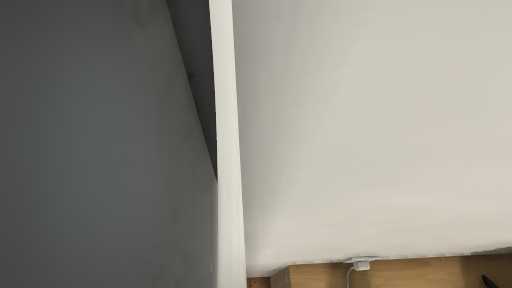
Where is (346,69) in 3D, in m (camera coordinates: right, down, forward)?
(0.035, -0.029, 0.097)

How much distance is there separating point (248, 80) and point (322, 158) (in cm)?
8.7

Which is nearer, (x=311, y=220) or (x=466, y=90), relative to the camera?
(x=466, y=90)

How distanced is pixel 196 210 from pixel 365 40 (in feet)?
0.298

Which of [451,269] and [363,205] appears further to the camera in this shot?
[451,269]

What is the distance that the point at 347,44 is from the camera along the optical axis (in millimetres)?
87

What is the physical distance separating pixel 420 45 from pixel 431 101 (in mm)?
40

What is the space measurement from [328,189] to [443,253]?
868 millimetres

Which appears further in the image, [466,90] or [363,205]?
[363,205]

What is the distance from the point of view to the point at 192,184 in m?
0.097

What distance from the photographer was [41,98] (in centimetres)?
2.5

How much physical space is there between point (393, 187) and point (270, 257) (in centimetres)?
51.4

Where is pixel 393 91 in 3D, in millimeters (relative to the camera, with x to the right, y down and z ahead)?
(61, -23, 110)

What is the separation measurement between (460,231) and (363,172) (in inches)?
16.12

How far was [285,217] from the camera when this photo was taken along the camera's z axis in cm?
29.5

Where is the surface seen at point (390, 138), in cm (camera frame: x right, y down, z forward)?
(7.9, -0.3, 14.6)

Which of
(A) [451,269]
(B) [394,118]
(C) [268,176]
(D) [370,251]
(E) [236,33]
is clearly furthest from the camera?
(A) [451,269]

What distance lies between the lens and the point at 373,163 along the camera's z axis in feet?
0.574

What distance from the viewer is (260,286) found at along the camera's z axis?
1.579 meters

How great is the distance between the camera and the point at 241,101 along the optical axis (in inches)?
4.36

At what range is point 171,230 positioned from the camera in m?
0.068

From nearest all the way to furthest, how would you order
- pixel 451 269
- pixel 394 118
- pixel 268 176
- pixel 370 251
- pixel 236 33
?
pixel 236 33 < pixel 394 118 < pixel 268 176 < pixel 370 251 < pixel 451 269

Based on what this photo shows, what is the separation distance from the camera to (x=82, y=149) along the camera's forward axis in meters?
0.031
